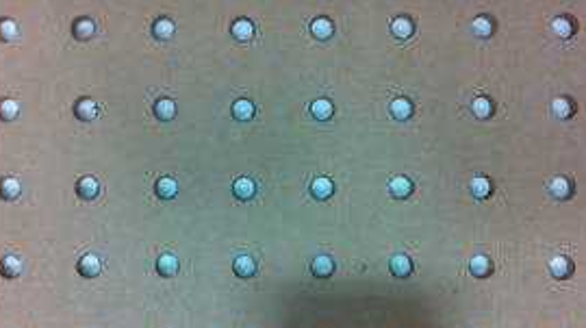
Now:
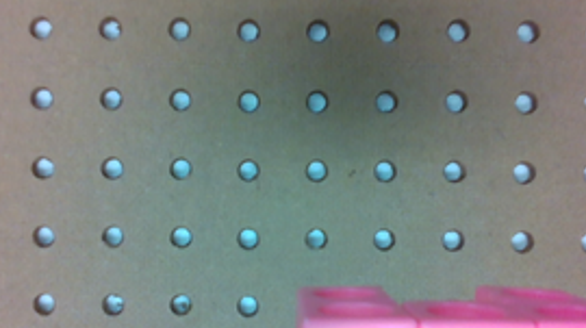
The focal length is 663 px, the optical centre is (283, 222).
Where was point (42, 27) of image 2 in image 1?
[7, 107]
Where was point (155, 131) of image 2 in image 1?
[137, 223]
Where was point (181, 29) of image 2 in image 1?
[166, 108]
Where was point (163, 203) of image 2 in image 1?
[148, 304]
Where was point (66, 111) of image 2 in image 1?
[36, 202]
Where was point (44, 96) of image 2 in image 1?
[10, 186]
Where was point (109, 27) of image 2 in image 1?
[84, 106]
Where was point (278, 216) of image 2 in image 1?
[279, 318]
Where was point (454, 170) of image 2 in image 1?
[481, 264]
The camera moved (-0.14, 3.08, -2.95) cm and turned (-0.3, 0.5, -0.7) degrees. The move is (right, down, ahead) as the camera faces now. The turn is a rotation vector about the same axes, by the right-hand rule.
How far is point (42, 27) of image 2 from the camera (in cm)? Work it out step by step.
Match in image 1: (7, 107)
Lens distortion: small
Without the rotation = (7, 107) rotated by (0.3, -0.5, 0.7) degrees = (1, 100)
Parallax in y = 100 − 27 = 73 px
Pixels from centre = 100 − 222 = -122 px
Depth = (focal length × move down − pixels from centre × move ahead) ÷ parallax = (663 × 3.08 − (-122) × (-2.95)) ÷ 73 = (2042.04 − 359.9) ÷ 73 = 1682.14 ÷ 73 = 23.0 cm
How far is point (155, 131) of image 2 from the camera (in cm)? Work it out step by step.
Match in image 1: (137, 223)
Lens distortion: small
Without the rotation = (137, 223) rotated by (0.3, -0.5, 0.7) degrees = (131, 218)
Parallax in y = 218 − 131 = 87 px
Pixels from centre = 218 − 222 = -4 px
Depth = (focal length × move down − pixels from centre × move ahead) ÷ parallax = (663 × 3.08 − (-4) × (-2.95)) ÷ 87 = (2042.04 − 11.8) ÷ 87 = 2030.24 ÷ 87 = 23.3 cm
